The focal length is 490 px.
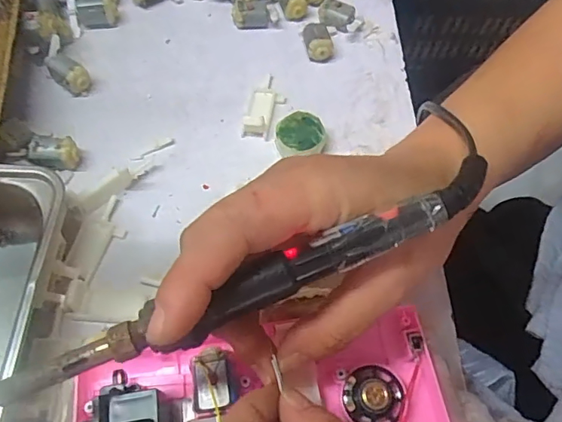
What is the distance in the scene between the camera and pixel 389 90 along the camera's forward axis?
370 millimetres

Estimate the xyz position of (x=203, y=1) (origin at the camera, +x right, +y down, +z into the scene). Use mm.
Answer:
(-64, -173, 402)

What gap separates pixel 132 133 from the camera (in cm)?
33.7

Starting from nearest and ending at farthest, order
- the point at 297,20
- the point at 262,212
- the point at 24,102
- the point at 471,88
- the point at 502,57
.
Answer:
the point at 262,212, the point at 471,88, the point at 502,57, the point at 24,102, the point at 297,20

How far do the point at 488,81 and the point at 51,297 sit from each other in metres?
0.268

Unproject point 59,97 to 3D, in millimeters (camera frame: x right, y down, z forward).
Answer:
(-159, -81, 351)

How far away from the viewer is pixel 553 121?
26.9 cm

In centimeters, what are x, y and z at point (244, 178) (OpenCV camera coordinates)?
(-2.4, -2.2, 32.7)

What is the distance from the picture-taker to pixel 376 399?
0.220 metres

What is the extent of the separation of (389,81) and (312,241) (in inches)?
9.40

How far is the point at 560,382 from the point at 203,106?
28.7 centimetres

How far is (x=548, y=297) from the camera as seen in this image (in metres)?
0.315

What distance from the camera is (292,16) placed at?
397 millimetres

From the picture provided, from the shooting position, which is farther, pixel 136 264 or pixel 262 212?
pixel 136 264

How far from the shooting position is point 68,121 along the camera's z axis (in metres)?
0.339

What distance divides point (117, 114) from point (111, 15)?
3.60 inches

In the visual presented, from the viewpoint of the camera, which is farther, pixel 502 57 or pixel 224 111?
pixel 224 111

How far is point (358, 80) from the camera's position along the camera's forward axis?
0.372 m

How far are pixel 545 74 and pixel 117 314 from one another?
10.79 inches

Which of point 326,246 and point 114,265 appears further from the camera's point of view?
point 114,265

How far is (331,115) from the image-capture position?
1.156 feet

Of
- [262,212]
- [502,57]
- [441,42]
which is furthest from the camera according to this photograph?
[441,42]

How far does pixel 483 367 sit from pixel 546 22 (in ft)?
0.748
